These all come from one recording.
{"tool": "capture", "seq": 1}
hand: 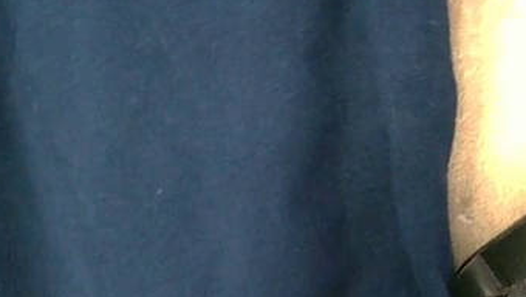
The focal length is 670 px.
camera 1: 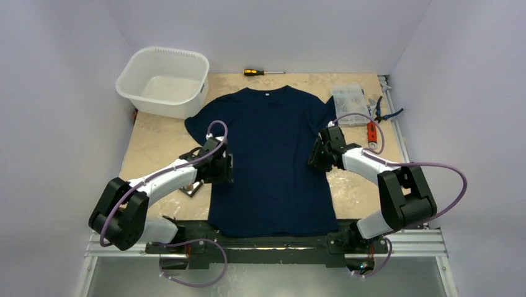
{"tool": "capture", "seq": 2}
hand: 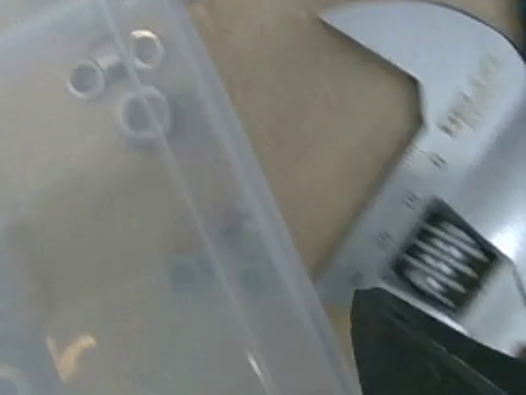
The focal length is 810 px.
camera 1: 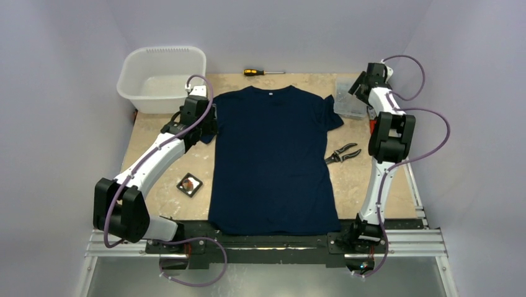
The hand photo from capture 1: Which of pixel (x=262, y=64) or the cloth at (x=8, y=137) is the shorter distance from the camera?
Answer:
Pixel (x=262, y=64)
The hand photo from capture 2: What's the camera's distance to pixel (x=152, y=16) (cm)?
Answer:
Approximately 18.4 cm
